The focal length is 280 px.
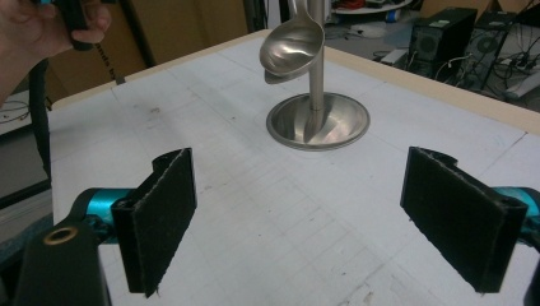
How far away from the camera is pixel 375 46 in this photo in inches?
84.20

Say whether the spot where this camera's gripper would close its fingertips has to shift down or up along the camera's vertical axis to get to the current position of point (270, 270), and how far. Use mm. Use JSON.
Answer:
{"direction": "down", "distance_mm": 95}

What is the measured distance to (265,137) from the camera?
38.5 centimetres

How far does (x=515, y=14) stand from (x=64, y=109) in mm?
1968

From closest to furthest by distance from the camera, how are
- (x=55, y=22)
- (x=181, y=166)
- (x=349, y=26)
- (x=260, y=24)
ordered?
(x=181, y=166) < (x=55, y=22) < (x=260, y=24) < (x=349, y=26)

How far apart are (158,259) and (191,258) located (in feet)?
0.656

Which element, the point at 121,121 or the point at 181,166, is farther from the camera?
the point at 121,121

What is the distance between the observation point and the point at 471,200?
0.069m

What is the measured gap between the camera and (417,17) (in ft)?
8.284

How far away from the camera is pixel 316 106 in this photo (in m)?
0.386

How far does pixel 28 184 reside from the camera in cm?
136.3

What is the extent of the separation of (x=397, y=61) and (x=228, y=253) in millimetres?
1651

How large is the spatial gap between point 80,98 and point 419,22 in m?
1.582

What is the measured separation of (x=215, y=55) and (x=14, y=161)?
1.598 m

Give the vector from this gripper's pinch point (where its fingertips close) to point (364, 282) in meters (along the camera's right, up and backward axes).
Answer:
(0.067, -0.098, -0.109)

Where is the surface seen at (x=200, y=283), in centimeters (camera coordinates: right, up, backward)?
(-6.0, -11.3, -23.7)

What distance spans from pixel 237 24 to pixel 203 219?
1.988 metres

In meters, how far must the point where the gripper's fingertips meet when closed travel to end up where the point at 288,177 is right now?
0.209

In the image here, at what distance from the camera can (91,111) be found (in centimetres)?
51.5

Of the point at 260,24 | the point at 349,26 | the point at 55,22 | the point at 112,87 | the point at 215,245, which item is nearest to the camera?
the point at 215,245

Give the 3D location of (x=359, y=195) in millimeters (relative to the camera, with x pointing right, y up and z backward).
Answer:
(93, -45, -288)

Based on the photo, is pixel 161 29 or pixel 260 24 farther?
pixel 260 24

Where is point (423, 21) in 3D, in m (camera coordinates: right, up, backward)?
(0.813, 0.696, -1.455)

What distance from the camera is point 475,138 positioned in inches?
13.04

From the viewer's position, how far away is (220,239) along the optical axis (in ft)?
0.881

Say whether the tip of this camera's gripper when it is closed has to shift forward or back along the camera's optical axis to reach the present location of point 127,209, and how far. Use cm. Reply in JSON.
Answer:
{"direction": "back", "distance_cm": 4.9}

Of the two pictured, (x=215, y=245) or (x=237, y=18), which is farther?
(x=237, y=18)
